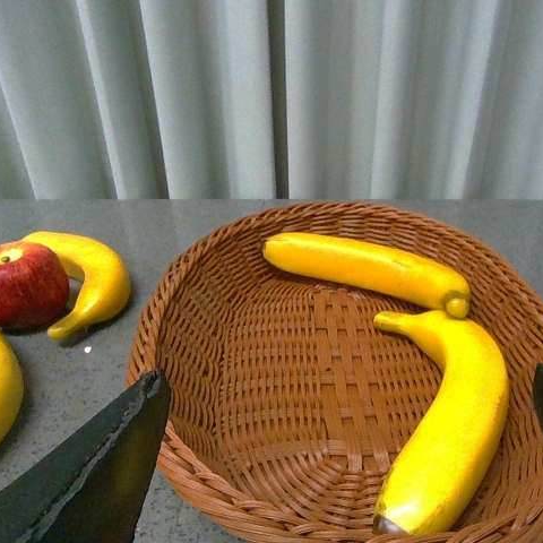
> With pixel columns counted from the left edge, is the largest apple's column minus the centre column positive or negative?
negative
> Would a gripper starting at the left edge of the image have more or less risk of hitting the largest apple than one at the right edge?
more
